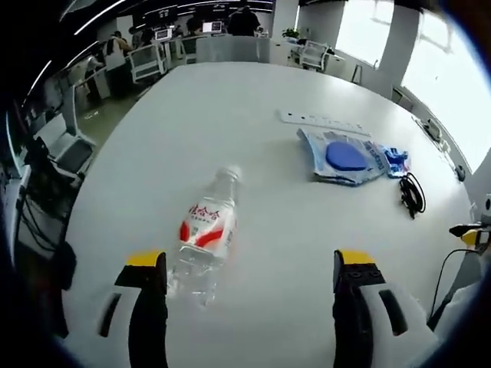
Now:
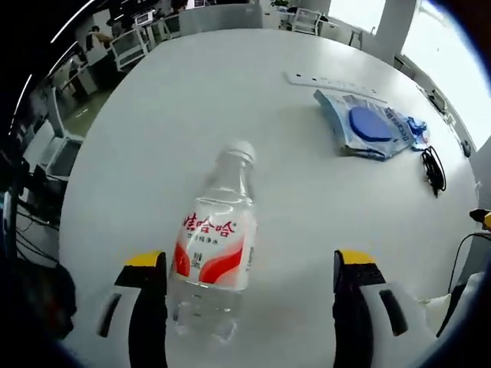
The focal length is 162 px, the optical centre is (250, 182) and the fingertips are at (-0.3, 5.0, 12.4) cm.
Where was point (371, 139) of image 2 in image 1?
[343, 169]
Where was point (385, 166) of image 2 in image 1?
[357, 191]
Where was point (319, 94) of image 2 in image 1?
[300, 132]
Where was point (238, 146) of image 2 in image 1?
[229, 168]
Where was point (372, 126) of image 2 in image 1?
[347, 158]
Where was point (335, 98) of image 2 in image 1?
[316, 135]
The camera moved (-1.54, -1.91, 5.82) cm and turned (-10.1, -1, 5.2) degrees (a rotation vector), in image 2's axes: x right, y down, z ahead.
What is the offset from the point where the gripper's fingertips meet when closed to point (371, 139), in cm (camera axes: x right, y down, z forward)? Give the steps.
Same point in image 1: (343, 169)
Lens distortion: too large to triangulate
Depth ~ 19.3 cm
Right of the camera ~ 18.8 cm
Down from the camera ~ -6.6 cm
Offset = (right, down, depth) - fingertips = (18.8, -6.6, 19.3) - (-0.3, 5.0, 12.4) = (19.1, -11.6, 6.9) cm
Would the fingertips close on that exact spot? no
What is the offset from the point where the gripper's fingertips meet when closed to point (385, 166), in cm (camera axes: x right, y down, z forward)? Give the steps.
Same point in image 1: (357, 191)
Lens distortion: too large to triangulate
Depth ~ 18.3 cm
Right of the camera ~ 20.7 cm
Down from the camera ~ -2.4 cm
Offset = (right, down, depth) - fingertips = (20.7, -2.4, 18.3) - (-0.3, 5.0, 12.4) = (21.0, -7.4, 5.9) cm
Would the fingertips close on that exact spot? no
